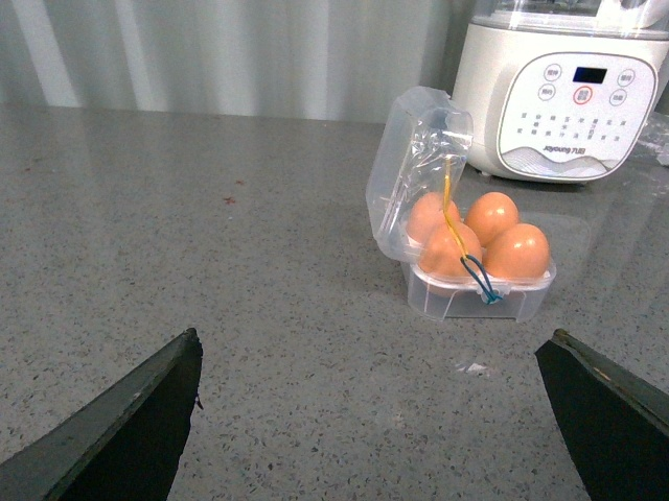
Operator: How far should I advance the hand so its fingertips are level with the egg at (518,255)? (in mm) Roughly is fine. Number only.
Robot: 149
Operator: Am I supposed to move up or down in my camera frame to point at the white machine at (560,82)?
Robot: up
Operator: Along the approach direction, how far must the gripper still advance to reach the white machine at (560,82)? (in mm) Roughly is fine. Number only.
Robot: 372
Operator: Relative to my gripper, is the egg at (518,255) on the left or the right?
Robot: right
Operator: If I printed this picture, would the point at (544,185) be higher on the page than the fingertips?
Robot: yes
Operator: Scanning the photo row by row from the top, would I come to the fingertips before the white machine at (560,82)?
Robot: no
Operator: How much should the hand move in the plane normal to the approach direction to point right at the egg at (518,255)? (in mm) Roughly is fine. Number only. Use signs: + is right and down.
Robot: 107, 60
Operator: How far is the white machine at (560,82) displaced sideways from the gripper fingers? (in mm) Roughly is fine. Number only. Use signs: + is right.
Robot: 221
